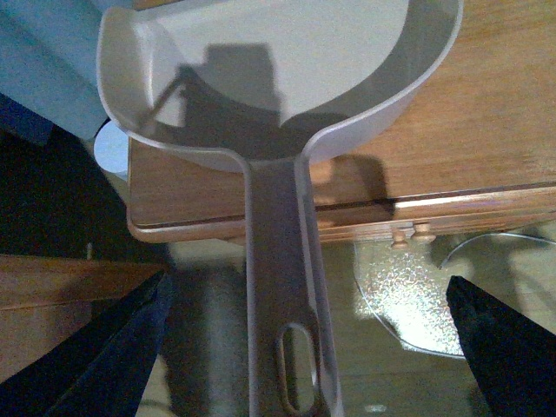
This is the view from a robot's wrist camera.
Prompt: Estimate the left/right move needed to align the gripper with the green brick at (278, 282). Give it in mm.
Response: This photo doesn't show any green brick.

